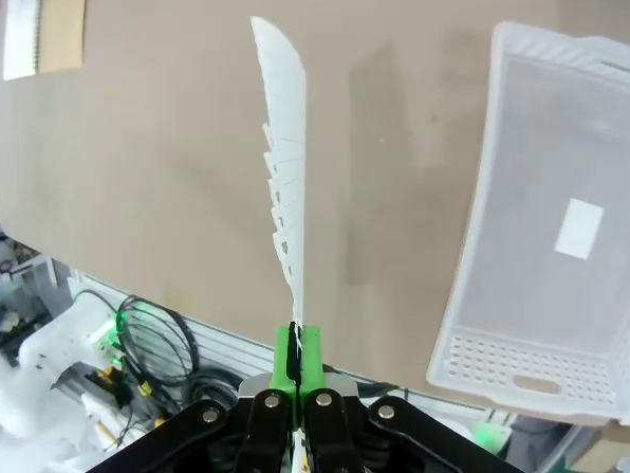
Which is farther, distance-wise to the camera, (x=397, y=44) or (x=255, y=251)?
(x=255, y=251)

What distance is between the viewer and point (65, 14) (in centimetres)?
40.3

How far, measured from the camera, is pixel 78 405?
3.234 ft

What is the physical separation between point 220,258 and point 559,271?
0.364 metres

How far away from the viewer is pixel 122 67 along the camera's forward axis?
40.0 centimetres

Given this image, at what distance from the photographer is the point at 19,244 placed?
223.7 cm

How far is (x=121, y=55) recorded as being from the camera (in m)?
0.394

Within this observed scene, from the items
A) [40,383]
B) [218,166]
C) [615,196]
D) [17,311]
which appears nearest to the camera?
[615,196]

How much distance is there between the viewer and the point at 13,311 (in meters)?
2.526

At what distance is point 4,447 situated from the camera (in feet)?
2.930

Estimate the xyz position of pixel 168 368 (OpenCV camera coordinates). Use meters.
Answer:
(-0.346, 0.312, 0.829)

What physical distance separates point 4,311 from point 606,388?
12.042 feet

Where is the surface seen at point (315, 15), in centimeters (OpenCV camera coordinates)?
(0.1, -19.7, 30.4)

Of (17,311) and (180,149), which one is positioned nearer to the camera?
(180,149)

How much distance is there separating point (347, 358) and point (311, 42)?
0.336m

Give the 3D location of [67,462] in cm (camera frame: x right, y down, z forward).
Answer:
(-74.4, 67.8, 83.7)

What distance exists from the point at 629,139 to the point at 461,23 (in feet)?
0.567

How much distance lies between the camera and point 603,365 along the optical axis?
0.301 m

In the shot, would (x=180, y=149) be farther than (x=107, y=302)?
No

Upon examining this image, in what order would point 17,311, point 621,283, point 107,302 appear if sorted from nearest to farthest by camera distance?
1. point 621,283
2. point 107,302
3. point 17,311

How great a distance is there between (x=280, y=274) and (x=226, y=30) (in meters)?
0.264

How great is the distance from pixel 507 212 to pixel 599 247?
0.320ft

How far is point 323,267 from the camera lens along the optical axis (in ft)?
1.298
